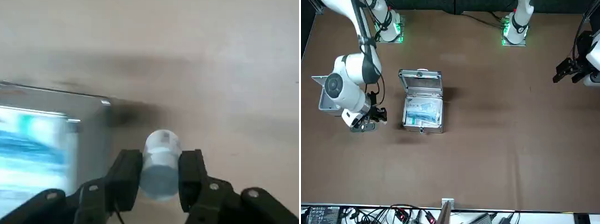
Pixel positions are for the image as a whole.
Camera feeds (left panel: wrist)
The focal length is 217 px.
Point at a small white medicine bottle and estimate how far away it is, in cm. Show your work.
Pixel: (163, 145)
Edge pixels: (142, 163), (177, 166)
Span in the image = √((177 - 142)² + (166 - 163)²) = 35 px
True span ≈ 2.1 cm
Distance = focal length × true span / span in the image = 217 × 2.1 / 35 = 13.0 cm
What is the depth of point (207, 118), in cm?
32.3
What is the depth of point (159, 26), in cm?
30.5
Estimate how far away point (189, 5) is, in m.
0.30
